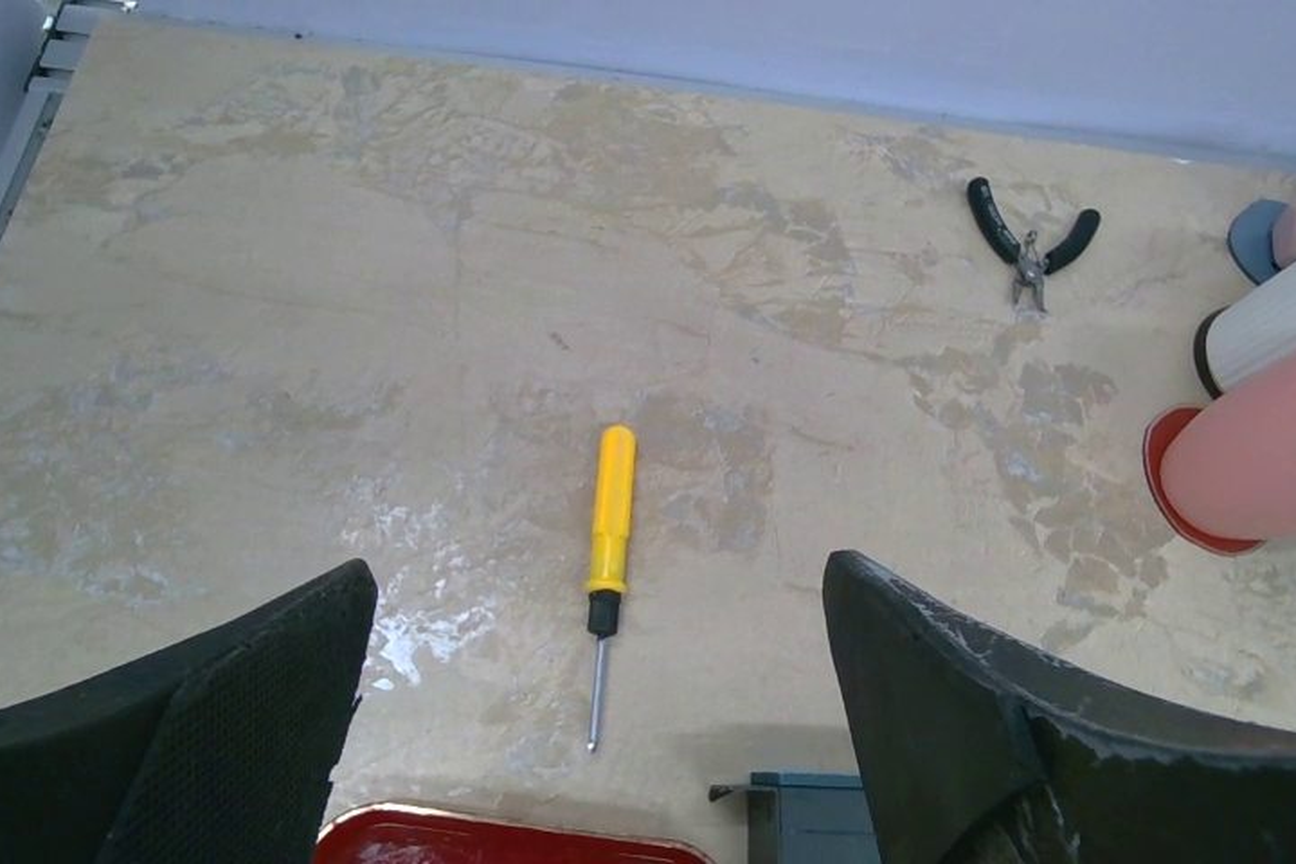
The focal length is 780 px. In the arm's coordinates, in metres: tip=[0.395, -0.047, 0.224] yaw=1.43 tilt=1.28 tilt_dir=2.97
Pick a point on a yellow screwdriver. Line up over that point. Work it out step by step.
Yellow screwdriver: pixel (614, 467)
Spot straight below the gripper: (564, 702)
Error right in the picture: about 0.018 m
Error up in the picture: about 0.104 m
Picture right, in the arm's axes = (cos(yaw), sin(yaw)) = (cos(1.43), sin(1.43)) = (0.140, 0.990)
Picture up, in the arm's axes = (-sin(yaw), cos(yaw)) = (-0.990, 0.140)
Move = error right * picture right + error up * picture up = 0.018 * (0.140, 0.990) + 0.104 * (-0.990, 0.140) = (-0.100, 0.032) m
New position = tip + move = (0.395, -0.047) + (-0.100, 0.032) = (0.295, -0.015) m
Length of the move = sqrt((-0.100)^2 + 0.032^2) = 0.105 m
Lined up before moving (within 0.02 m)? 0.105 >= 0.02, so no
